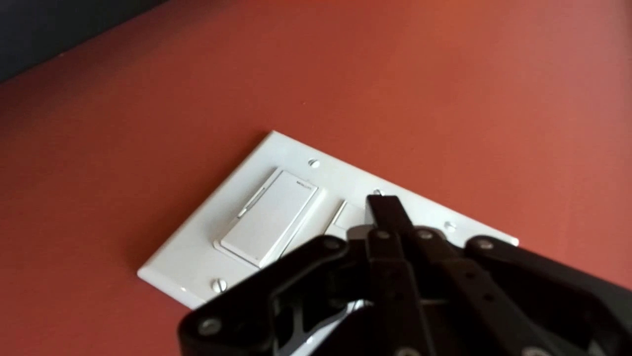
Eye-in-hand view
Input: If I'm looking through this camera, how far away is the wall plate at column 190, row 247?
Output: 18.3 cm
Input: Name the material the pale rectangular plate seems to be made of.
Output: Plastic
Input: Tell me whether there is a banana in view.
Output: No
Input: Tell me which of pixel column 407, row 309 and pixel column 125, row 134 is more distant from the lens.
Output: pixel column 125, row 134
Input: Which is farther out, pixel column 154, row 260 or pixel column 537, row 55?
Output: pixel column 537, row 55
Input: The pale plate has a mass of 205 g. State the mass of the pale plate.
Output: 205 g
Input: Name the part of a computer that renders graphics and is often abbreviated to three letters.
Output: The GPU
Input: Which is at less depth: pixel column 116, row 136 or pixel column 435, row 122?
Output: pixel column 116, row 136
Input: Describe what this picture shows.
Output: A black gripper is in front of a white switch plate fixed with screws to a reddish-orange surface.
